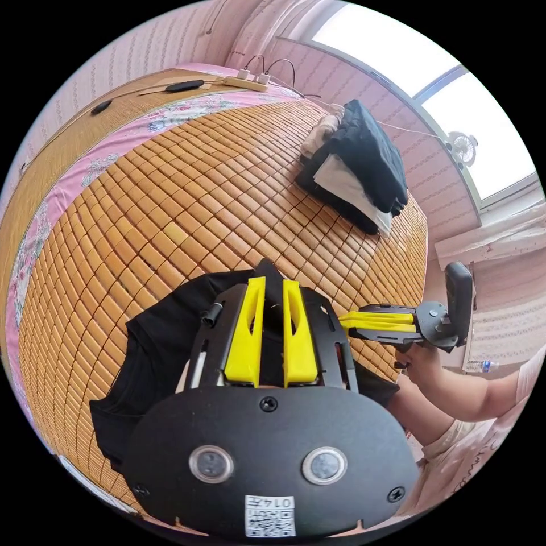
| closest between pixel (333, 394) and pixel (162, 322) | pixel (333, 394) |
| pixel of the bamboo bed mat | (170, 187) |
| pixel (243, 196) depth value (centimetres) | 26.0 |
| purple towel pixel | Not visible. |
